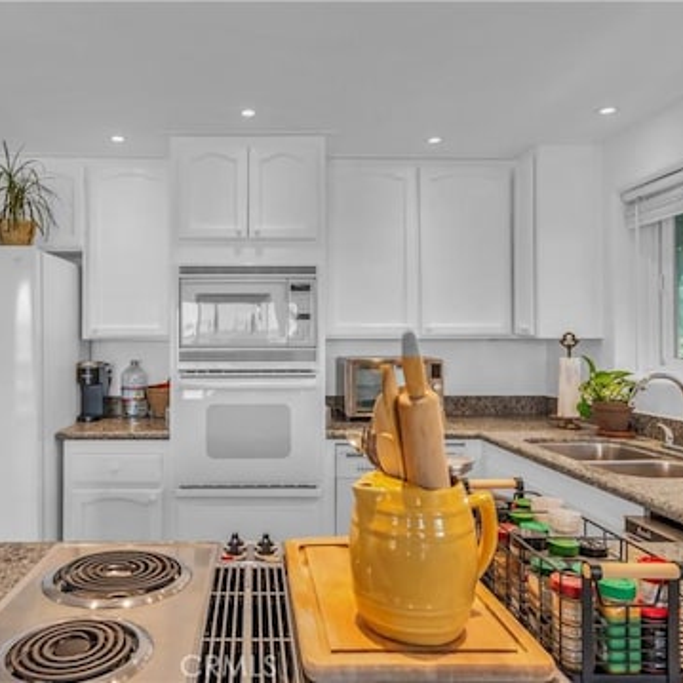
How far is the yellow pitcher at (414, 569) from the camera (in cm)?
65.3
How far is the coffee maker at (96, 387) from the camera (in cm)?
316.6
